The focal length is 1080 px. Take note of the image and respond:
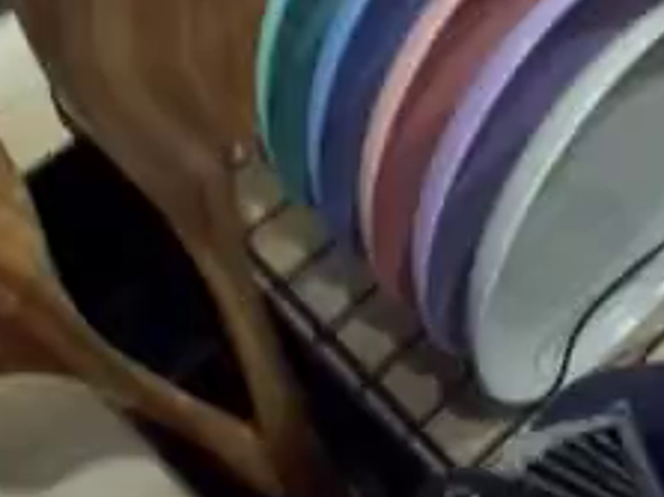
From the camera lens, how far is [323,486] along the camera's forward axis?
34.0 centimetres

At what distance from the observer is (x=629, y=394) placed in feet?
0.630

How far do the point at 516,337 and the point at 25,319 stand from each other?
0.201 meters

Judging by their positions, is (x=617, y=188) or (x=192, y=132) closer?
(x=192, y=132)

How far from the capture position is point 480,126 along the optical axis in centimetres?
33.3

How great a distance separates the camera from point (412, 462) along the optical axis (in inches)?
12.22

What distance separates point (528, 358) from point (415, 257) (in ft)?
0.265

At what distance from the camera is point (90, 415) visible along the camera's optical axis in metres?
0.432

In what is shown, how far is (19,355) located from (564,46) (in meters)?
0.185

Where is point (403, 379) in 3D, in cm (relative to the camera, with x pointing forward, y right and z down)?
(44.7, 3.0, 5.5)

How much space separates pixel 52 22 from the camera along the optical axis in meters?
0.262

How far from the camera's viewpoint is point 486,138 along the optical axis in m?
0.336

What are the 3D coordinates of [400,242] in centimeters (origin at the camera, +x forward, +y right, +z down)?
(36.9, 2.4, -0.2)

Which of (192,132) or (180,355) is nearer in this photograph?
(192,132)

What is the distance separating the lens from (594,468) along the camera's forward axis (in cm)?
16.8

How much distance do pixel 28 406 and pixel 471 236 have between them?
0.647 feet

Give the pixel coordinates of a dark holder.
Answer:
(212,397)

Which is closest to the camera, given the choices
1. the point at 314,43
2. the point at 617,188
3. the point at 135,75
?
the point at 135,75
